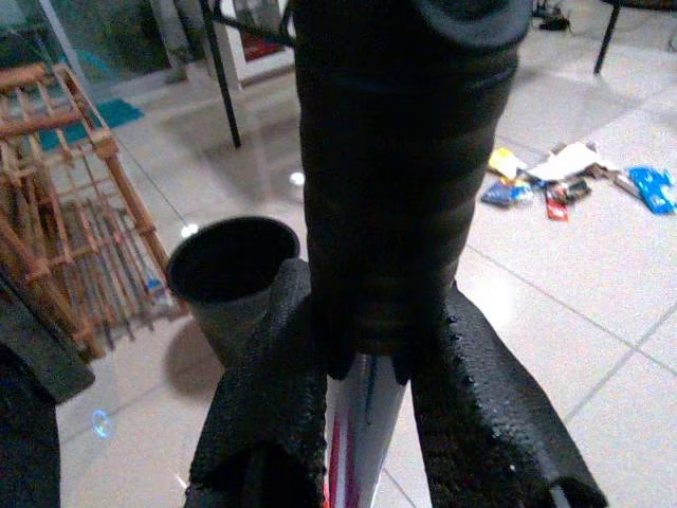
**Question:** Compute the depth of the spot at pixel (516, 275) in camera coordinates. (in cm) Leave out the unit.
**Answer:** 106.1

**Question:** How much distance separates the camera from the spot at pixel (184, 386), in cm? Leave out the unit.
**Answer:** 90.5

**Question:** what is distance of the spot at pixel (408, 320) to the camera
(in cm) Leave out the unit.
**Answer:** 6.8

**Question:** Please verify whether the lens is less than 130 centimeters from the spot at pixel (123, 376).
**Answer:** Yes.

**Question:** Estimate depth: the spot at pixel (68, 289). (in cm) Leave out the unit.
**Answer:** 111.5

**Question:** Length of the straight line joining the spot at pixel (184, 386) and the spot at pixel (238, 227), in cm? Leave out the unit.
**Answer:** 36.0

